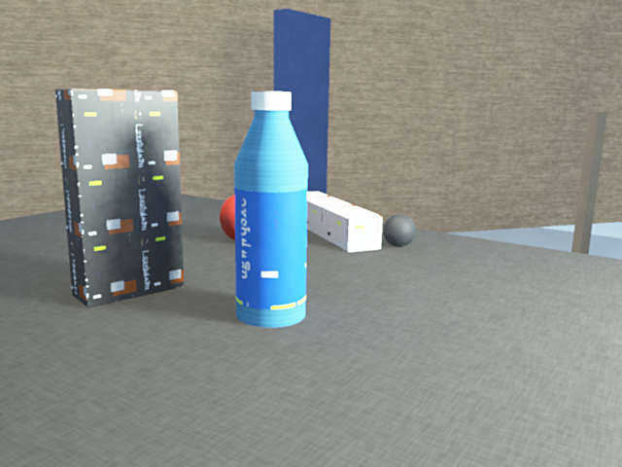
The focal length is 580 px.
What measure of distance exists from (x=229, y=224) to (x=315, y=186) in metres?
1.945

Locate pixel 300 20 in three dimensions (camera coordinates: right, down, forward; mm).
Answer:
(-42, -865, 2344)

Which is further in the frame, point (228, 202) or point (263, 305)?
point (228, 202)

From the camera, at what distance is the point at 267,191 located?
426 millimetres

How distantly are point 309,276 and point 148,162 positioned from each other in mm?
193

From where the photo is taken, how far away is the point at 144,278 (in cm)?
51.3

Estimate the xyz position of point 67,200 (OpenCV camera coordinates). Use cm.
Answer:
(-20.6, -2.7, 48.6)

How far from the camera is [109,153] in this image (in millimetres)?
472

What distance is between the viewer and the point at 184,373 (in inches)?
14.77

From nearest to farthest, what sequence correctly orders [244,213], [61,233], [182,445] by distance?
[182,445]
[244,213]
[61,233]

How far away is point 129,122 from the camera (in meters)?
0.478

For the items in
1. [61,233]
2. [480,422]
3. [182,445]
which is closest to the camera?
[182,445]

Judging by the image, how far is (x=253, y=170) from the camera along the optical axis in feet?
1.394

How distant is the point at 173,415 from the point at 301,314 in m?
0.162

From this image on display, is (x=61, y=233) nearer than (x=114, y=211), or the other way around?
(x=114, y=211)

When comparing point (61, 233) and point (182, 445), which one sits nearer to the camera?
point (182, 445)

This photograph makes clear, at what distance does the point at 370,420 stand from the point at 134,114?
31.4cm

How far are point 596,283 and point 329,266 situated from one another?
268mm

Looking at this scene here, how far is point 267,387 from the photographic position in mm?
358

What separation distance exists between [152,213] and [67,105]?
0.366 feet

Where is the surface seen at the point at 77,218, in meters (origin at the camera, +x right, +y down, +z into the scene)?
(-0.192, -0.012, 0.473)

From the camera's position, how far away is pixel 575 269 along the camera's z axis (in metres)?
0.619

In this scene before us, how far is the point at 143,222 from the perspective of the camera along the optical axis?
503 mm
